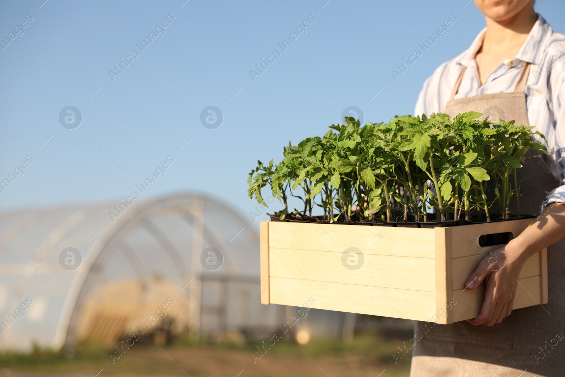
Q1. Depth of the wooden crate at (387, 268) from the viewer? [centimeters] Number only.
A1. 116.1

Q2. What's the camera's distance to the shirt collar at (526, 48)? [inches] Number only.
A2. 53.8

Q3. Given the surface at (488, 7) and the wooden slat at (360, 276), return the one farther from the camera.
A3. surface at (488, 7)

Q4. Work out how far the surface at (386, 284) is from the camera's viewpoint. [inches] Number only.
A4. 45.8

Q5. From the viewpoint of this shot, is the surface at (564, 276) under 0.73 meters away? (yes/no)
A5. No.

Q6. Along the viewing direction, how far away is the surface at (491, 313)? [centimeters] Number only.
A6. 117.4

